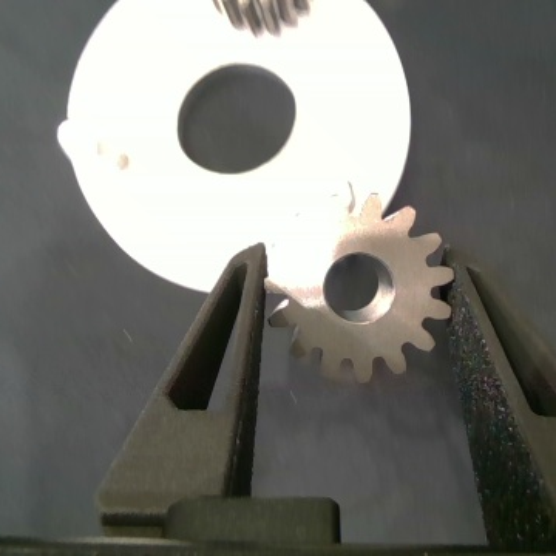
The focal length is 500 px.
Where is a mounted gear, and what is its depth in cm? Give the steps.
Position in the image: (360, 329)
Edges: (276, 326), (429, 267)
Apparent size = sqrt((429 - 276)**2 + (326 - 267)**2) = 164 px
Actual size ~ 3.5 cm
Distance = focal length * actual size / apparent size = 500 * 3.5 / 164 = 10.7 cm
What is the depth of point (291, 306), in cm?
10.7
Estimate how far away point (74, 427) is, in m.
0.203
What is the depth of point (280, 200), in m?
0.195
